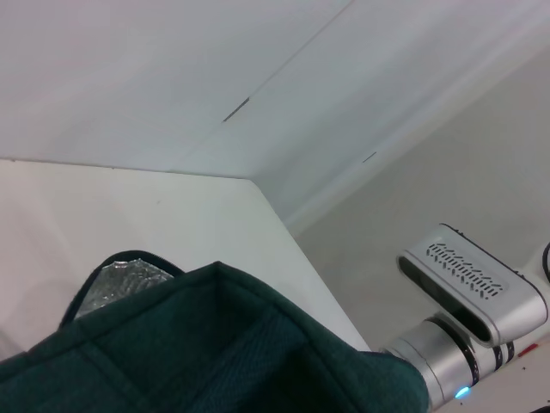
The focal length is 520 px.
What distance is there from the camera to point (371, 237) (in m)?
1.488

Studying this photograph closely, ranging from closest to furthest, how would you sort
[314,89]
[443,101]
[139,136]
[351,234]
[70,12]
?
1. [70,12]
2. [139,136]
3. [314,89]
4. [443,101]
5. [351,234]

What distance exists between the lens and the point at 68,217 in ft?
1.540

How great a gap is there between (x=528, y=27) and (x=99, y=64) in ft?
3.023

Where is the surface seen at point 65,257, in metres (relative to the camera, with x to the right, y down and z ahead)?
(-0.169, 0.040, 0.436)

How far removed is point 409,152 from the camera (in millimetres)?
1432

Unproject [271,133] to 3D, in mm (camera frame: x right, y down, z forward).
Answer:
(3, -110, 764)

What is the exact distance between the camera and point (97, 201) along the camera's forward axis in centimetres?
51.8

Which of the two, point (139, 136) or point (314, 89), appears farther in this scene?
point (314, 89)

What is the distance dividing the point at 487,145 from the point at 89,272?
1186 millimetres

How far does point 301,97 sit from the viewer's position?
70.7 cm

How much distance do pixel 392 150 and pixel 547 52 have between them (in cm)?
44.2

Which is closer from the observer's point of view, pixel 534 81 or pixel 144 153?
pixel 144 153

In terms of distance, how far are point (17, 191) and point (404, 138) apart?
3.337ft

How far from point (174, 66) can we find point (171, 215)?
199 millimetres

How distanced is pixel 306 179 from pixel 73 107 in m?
0.706

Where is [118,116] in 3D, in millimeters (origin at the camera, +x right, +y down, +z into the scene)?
(-142, -87, 493)

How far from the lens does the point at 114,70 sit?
43.1 centimetres

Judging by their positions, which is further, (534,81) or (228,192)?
(534,81)

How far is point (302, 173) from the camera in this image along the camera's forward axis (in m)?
1.055

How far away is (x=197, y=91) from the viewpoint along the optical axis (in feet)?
1.757

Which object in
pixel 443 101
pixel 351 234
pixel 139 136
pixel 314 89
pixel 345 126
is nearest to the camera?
pixel 139 136

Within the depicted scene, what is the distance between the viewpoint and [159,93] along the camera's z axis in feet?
1.636
